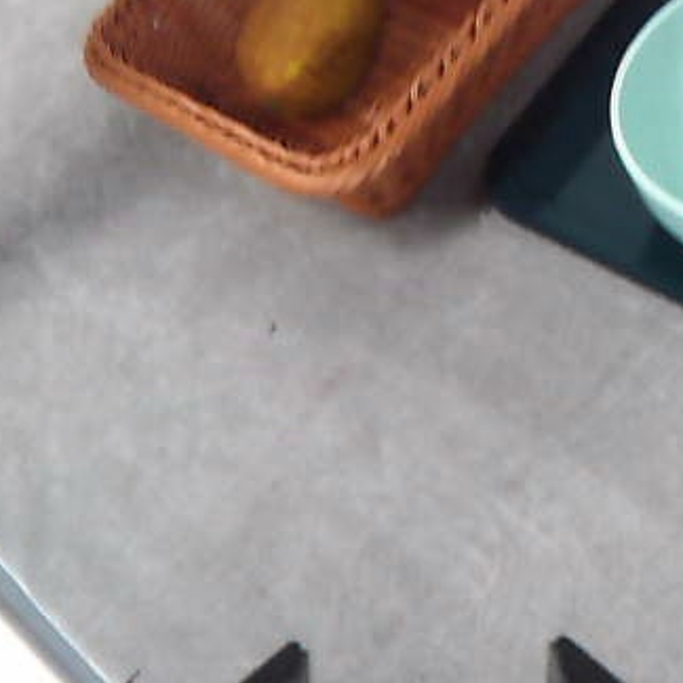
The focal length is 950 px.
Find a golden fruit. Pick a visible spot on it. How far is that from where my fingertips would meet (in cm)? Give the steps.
Where the fingertips would meet: pixel (431, 672), depth ≈ 12.3 cm
Golden fruit: pixel (306, 34), depth ≈ 41.0 cm
Ahead = object depth − fingertip depth = 41.0 − 12.3 = 28.7 cm
Right of the fingertips ≈ -5.1 cm
Down from the fingertips ≈ -20.6 cm
Distance = √(ahead² + right² + down²) = √(28.7² + (-5.1)² + (-20.6)²) = 35.7 cm
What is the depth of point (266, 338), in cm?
41.9
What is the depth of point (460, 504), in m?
0.357
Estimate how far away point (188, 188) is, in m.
0.474
